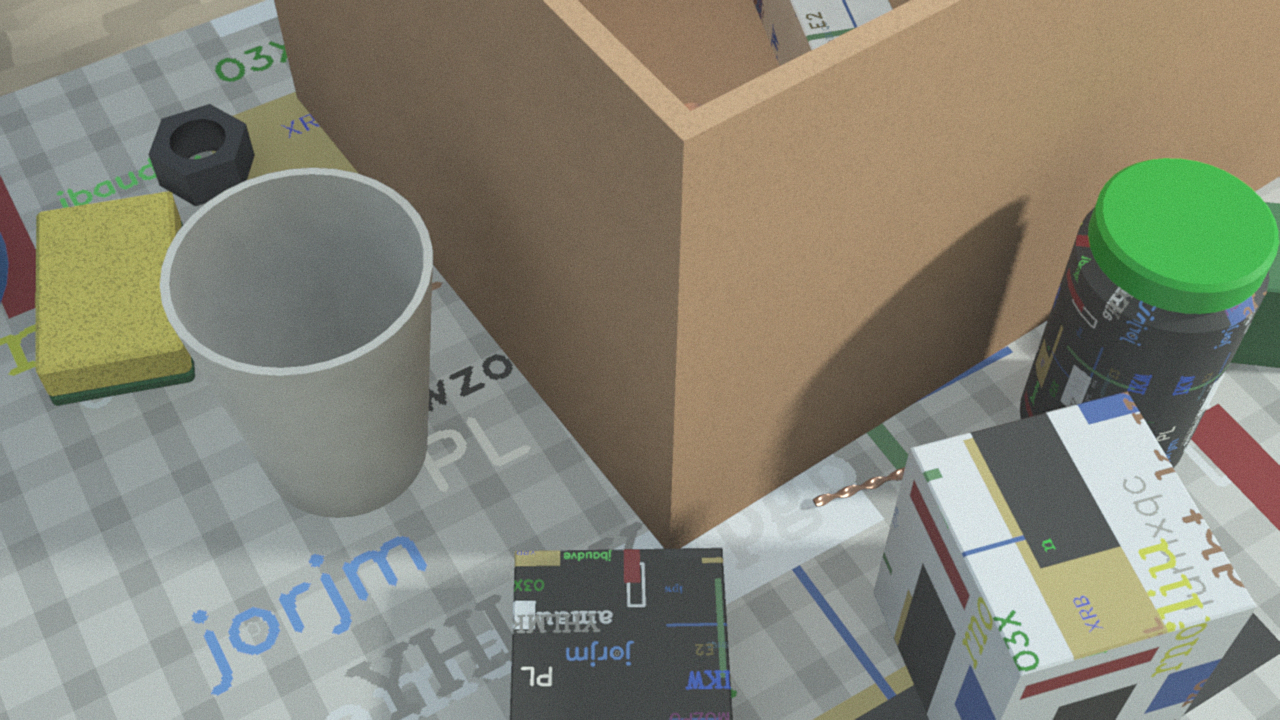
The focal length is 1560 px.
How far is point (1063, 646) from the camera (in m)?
0.456
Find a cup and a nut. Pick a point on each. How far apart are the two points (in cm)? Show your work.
Cup: at (305, 306), depth ≈ 59.5 cm
Nut: at (197, 139), depth ≈ 70.4 cm
Gap across the image ≈ 10.7 cm
Depth gap = 70.4 - 59.5 = 10.9 cm
Total distance = √(gap across the image² + depth gap²) = √(10.7² + 10.9²) = 15.3 cm
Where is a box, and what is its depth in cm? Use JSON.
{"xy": [1056, 573], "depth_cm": 47.1}
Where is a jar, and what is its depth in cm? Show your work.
Location: (1156, 296)
Opposite edges: (1064, 274), (1243, 335)
Apparent size = √((1243 - 1064)² + (335 - 274)²) = 189 px
Physical size ≈ 6.2 cm
Distance = focal length · physical size / apparent size = 1560 · 6.2 / 189 = 51.2 cm
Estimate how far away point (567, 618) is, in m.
0.541
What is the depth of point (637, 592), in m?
0.547
